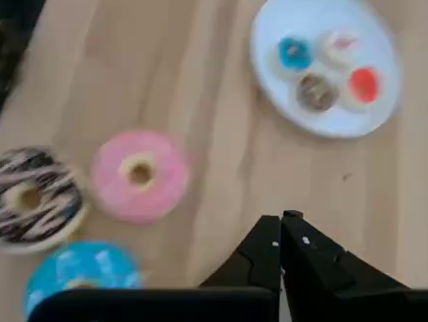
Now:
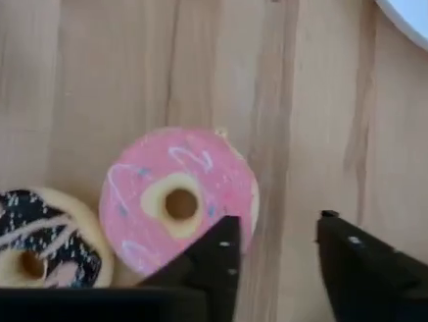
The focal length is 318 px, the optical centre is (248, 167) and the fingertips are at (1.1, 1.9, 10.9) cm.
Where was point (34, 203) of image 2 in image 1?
[48, 157]
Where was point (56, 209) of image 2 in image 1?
[61, 163]
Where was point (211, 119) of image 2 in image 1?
[165, 132]
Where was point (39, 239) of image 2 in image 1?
[47, 178]
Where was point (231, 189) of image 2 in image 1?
[174, 166]
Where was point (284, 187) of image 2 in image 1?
[205, 174]
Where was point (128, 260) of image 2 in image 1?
[105, 199]
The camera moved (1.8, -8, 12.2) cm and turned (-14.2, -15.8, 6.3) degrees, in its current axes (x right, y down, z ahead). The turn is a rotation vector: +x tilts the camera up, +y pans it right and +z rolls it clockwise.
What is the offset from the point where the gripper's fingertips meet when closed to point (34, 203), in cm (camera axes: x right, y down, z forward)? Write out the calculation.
In image 1: (48, 157)
Lens distortion: small
Corrected for the turn = (48, 157) rotated by (14.2, 15.8, -6.3) degrees = (147, 98)
Shift in x = 147 − 34 = 113 px
Pixels from centre = 147 − 248 = -101 px
Depth = (focal length × move right − pixels from centre × move ahead) / shift = (318 × 1.8 − (-101) × 12.2) / 113 = (572.4 − (-1232.2)) / 113 = 1804.6 / 113 = 16.0 cm
Right of the camera = (x − centre x) × depth / focal length = (34 − 248) × 16.0 / 318 = -10.8 cm
Down from the camera = (y − centre y) × depth / focal length = (203 − 167) × 16.0 / 318 = 1.8 cm
Offset = (right, down, depth) − fingertips = (-10.8, 1.8, 16.0) − (1.1, 1.9, 10.9) = (-11.9, -0.1, 5.1) cm
Between the fingers? no
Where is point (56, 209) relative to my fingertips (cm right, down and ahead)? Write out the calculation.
In image 1: (61, 163)
Lens distortion: small
Corrected for the turn = (61, 163) rotated by (14.2, 15.8, -6.3) degrees = (158, 102)
Shift in y = 102 − 209 = -107 px
Pixels from centre = 102 − 167 = -65 px
Depth = (focal length × move down − pixels from centre × move ahead) / shift = (318 × (-8) − (-65) × 12.2) / (-107) = (-2544 − (-793)) / (-107) = -1751 / (-107) = 16.4 cm
Right of the camera = (x − centre x) × depth / focal length = (56 − 248) × 16.4 / 318 = -9.9 cm
Down from the camera = (y − centre y) × depth / focal length = (209 − 167) × 16.4 / 318 = 2.2 cm
Offset = (right, down, depth) − fingertips = (-9.9, 2.2, 16.4) − (1.1, 1.9, 10.9) = (-11.0, 0.3, 5.5) cm
Between the fingers? no
